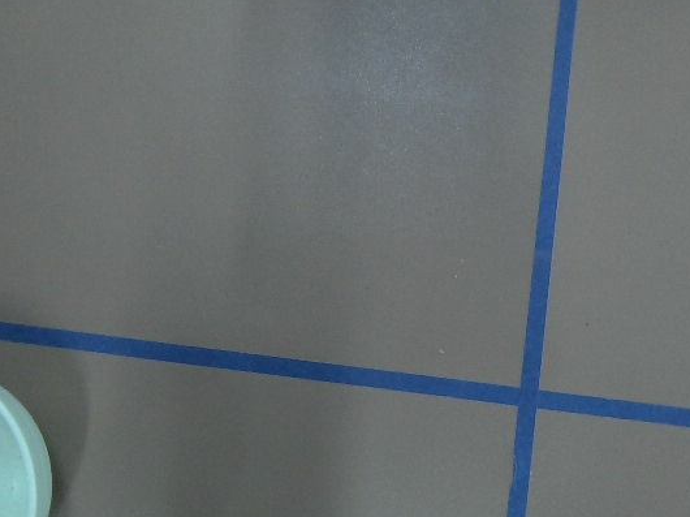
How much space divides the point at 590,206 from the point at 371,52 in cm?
15.3

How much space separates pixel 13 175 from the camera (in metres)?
0.347

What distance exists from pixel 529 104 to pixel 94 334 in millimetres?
278

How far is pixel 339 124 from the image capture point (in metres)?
0.347

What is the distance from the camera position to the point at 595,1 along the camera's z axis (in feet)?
1.154

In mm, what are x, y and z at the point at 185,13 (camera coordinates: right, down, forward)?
(-93, -143, 356)

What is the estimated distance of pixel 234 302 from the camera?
0.337m

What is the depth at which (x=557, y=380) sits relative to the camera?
12.96 inches

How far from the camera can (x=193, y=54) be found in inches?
13.90

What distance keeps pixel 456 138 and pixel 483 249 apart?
0.214 ft

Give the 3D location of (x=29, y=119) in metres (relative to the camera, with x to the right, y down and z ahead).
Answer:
(-0.182, -0.080, 0.351)

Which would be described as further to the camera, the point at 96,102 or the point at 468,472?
the point at 96,102

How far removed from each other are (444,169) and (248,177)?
0.112 meters

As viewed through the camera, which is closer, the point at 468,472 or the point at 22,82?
the point at 468,472

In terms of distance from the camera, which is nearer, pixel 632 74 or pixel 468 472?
pixel 468 472

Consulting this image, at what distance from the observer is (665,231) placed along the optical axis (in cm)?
33.7

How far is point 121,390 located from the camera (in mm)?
333

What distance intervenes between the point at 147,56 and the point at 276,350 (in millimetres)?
186

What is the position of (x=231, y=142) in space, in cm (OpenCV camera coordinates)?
(-6.5, -6.6, 34.7)

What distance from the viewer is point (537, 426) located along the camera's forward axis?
32.7cm

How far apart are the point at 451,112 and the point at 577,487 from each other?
22.0cm
